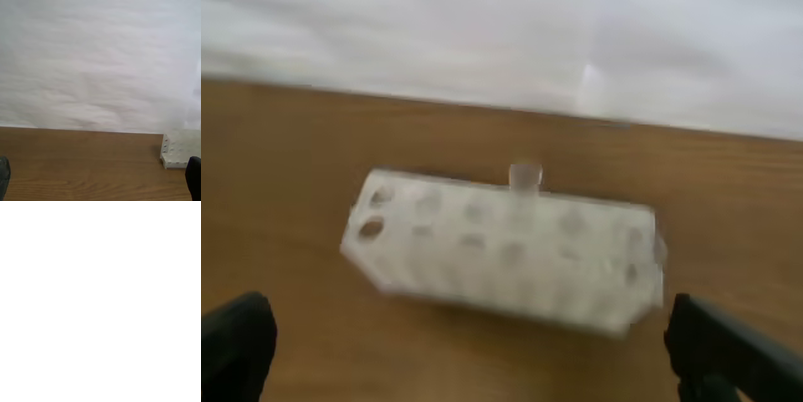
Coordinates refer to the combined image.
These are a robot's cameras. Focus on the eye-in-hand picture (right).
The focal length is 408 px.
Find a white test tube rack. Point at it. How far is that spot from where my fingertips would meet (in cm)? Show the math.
Where the fingertips would meet: pixel (473, 313), depth ≈ 9.8 cm
White test tube rack: pixel (501, 252), depth ≈ 23.4 cm
Forward = object depth − fingertip depth = 23.4 − 9.8 = 13.6 cm
Right of the fingertips ≈ 1.7 cm
Down from the fingertips ≈ 0.5 cm
Total distance = √(forward² + right² + down²) = √(13.6² + 1.7² + 0.5²) = 13.7 cm
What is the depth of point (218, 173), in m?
0.39
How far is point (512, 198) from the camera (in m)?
0.25
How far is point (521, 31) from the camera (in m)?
0.32
